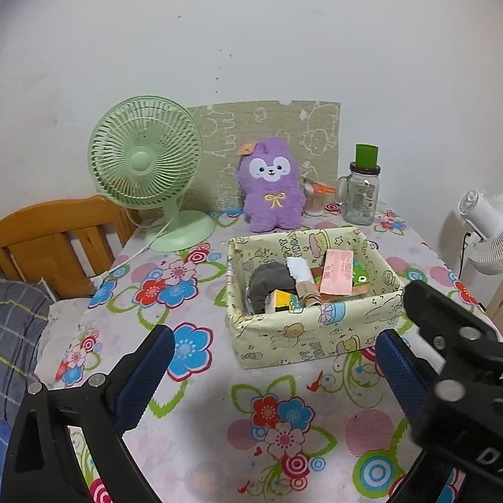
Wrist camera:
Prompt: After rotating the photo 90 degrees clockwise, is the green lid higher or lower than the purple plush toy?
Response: Lower

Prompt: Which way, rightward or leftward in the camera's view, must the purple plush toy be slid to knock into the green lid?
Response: Rightward

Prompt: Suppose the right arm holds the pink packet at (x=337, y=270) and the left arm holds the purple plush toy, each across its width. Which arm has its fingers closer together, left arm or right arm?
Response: Right arm

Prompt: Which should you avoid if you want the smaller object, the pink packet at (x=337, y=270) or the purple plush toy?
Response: The purple plush toy

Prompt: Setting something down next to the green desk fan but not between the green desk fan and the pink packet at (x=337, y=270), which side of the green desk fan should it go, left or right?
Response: Left

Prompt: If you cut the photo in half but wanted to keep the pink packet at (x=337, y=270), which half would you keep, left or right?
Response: Right

